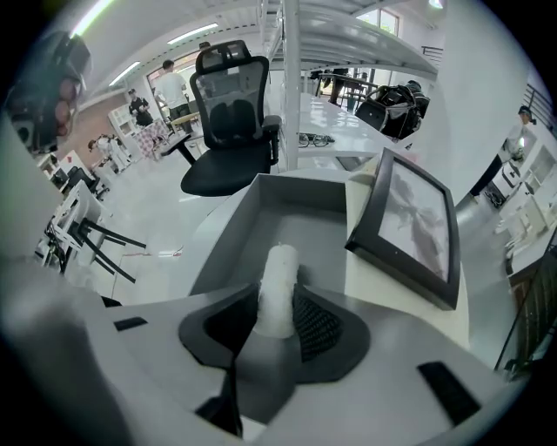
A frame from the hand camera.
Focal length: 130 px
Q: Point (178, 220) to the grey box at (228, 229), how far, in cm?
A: Roughly 125.5 centimeters.
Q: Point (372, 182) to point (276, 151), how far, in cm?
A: Roughly 70.9 centimeters.
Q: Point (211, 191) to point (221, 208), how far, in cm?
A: Roughly 45.7 centimeters.
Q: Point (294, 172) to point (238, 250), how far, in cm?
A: Roughly 19.4 centimeters.
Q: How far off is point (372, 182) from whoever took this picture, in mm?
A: Roughly 112 millimeters.
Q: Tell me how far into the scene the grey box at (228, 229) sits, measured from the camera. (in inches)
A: Roughly 5.4 inches.
